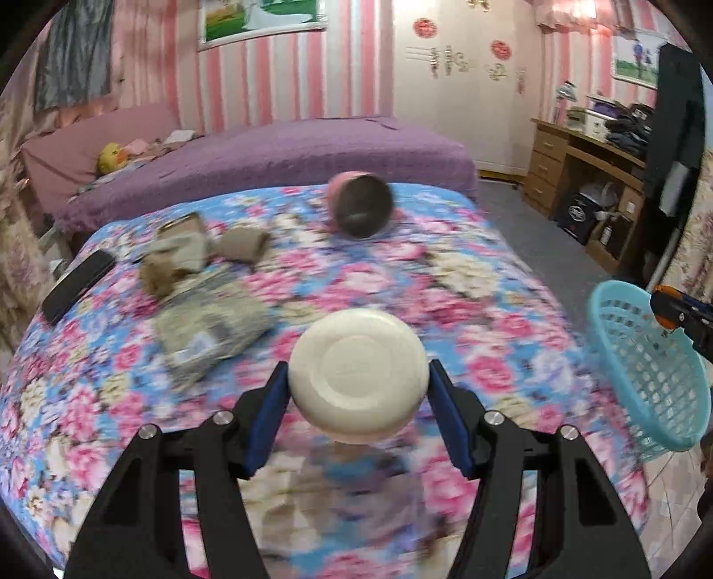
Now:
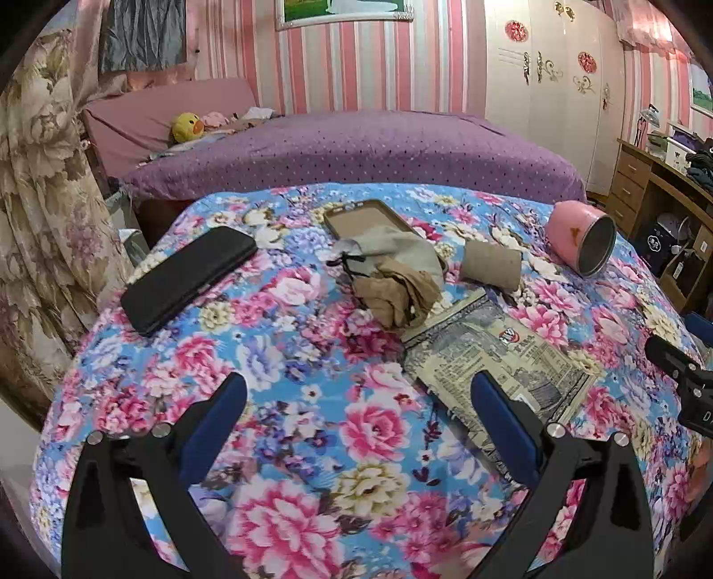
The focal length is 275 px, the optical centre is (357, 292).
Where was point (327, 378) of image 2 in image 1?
[120, 331]
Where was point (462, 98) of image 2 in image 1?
[373, 99]
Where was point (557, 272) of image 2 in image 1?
[320, 239]
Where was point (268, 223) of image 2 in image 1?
[129, 242]
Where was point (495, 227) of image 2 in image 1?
[281, 214]
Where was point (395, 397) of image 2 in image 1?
[143, 338]
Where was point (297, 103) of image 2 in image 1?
[216, 122]
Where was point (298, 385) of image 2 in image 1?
[107, 336]
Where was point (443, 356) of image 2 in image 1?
[173, 311]
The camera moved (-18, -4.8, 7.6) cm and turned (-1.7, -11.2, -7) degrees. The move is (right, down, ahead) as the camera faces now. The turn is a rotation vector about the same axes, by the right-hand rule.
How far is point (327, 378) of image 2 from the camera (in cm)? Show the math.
In image 1: (120, 331)
Lens distortion: too large to triangulate
Estimated depth: about 16.6 cm
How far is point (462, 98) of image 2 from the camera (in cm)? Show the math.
In image 1: (373, 99)
Lens distortion: too large to triangulate
Estimated depth: about 207.6 cm
